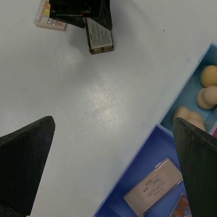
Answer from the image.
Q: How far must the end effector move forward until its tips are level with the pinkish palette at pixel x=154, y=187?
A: Estimated 2.8 centimetres.
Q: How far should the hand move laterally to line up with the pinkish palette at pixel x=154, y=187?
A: Around 6.4 centimetres to the right.
